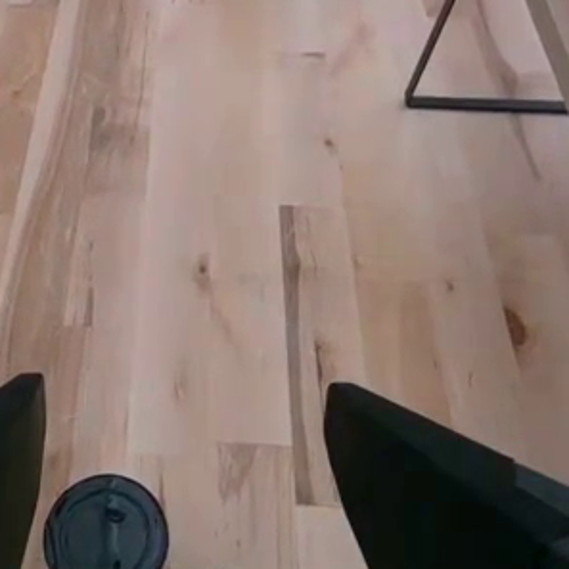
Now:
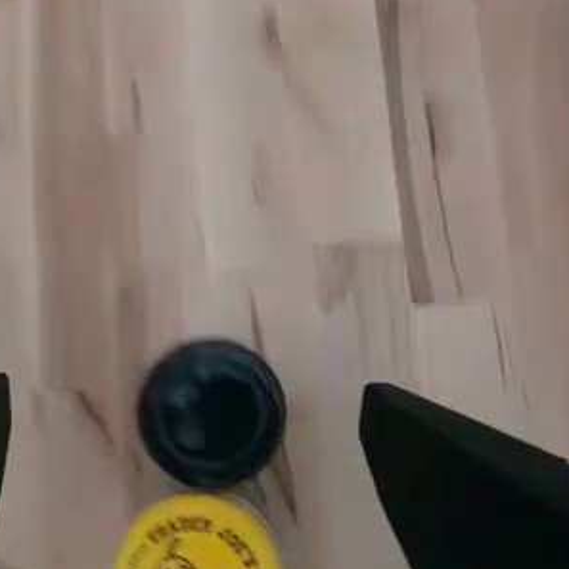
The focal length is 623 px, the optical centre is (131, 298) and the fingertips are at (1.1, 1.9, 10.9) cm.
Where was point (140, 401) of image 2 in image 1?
[49, 520]
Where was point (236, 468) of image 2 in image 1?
out of view
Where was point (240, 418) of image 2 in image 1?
[132, 544]
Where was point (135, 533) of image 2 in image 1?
out of view
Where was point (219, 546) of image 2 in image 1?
out of view
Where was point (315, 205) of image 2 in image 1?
[223, 410]
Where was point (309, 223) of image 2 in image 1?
[217, 423]
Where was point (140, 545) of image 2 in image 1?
out of view
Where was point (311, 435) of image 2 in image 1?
out of view
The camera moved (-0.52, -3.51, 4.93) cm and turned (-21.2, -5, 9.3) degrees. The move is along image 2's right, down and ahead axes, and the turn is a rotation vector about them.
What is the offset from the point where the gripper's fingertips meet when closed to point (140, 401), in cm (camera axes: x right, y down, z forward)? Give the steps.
Match in image 1: (49, 520)
Lens distortion: small
Corrected for the turn = (49, 520) rotated by (21.2, 5, -9.3) degrees = (124, 286)
Disparity in y = 286 − 401 = -115 px
Pixels from centre = 286 − 298 = -12 px
Depth = (focal length × move down − pixels from centre × move ahead) / disparity = (623 × (-3.51) − (-12) × 4.93) / (-115) = (-2186.73 − (-59.16)) / (-115) = -2127.57 / (-115) = 18.5 cm
Right of the camera = (x − centre x) × depth / focal length = (140 − 131) × 18.5 / 623 = 0.3 cm
Down from the camera = (y − centre y) × depth / focal length = (401 − 298) × 18.5 / 623 = 3.1 cm
Offset = (right, down, depth) − fingertips = (0.3, 3.1, 18.5) − (1.1, 1.9, 10.9) = (-0.8, 1.2, 7.6) cm
If I closed now, would that point be between the fingertips? no
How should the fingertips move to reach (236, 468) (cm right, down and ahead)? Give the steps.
Match in image 1: out of view, so can't triangulate
Depth ≈ 17.9 cm
Right of the camera = (x − centre x) × depth / focal length = (236 − 131) × 17.9 / 623 = 3.0 cm
Down from the camera = (y − centre y) × depth / focal length = (468 − 298) × 17.9 / 623 = 4.9 cm
Offset = (right, down, depth) − fingertips = (3.0, 4.9, 17.9) − (1.1, 1.9, 10.9) = (1.9, 3.0, 7.0) cm
If I closed now, would that point be between the fingertips? no
